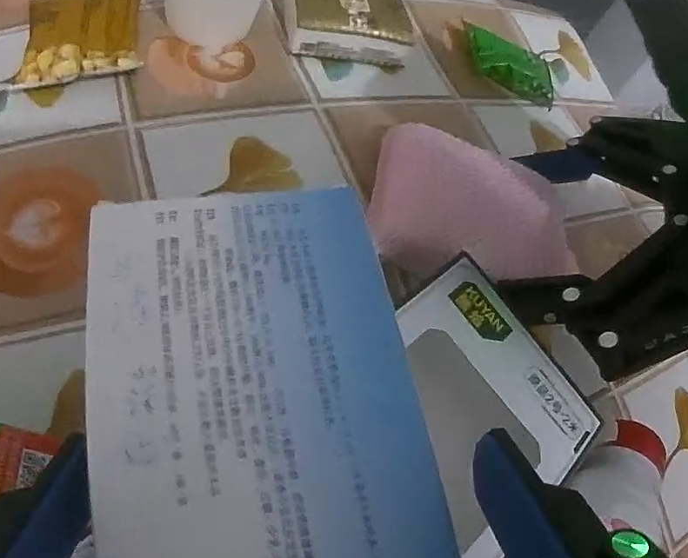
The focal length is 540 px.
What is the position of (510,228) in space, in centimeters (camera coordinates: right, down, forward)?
(7.6, -2.3, 23.5)

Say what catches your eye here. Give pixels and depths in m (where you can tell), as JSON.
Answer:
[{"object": "white windowed box", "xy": [504, 373], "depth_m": 0.163}, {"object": "flat blue-and-white carton", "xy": [261, 442], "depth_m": 0.102}, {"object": "clear-windowed nut pouch", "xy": [78, 38]}]

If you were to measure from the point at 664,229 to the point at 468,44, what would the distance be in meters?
0.226

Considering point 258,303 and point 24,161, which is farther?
point 24,161

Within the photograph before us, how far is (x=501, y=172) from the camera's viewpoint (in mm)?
250

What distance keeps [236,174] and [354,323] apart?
146 mm

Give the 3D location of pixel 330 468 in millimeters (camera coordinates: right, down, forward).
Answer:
(-2, 38, 102)

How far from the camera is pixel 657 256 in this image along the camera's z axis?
0.182 meters

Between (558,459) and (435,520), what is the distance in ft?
0.243

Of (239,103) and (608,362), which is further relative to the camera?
(239,103)

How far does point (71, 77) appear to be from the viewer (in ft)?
0.764

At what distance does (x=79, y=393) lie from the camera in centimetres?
17.8

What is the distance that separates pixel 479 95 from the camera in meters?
0.332

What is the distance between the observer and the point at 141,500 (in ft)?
0.295

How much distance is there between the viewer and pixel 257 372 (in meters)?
0.110

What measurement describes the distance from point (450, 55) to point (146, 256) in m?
0.295

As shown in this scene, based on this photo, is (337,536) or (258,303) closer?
(337,536)

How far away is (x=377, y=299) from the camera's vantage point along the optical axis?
4.99 inches
